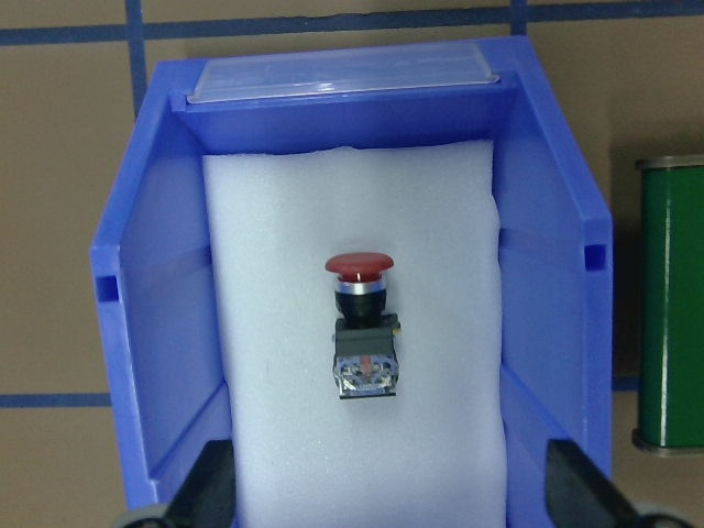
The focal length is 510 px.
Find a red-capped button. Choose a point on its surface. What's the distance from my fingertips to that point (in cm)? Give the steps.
Where the fingertips would meet: at (394, 449), depth ≈ 16.0 cm
Red-capped button: at (353, 266), depth ≈ 27.3 cm
Ahead = object depth − fingertip depth = 27.3 − 16.0 = 11.3 cm
Right of the fingertips ≈ -1.3 cm
Down from the fingertips ≈ -5.7 cm
Total distance = √(ahead² + right² + down²) = √(11.3² + (-1.3)² + (-5.7)²) = 12.7 cm
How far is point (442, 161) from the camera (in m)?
0.298
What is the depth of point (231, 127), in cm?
27.6
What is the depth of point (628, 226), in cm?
32.9
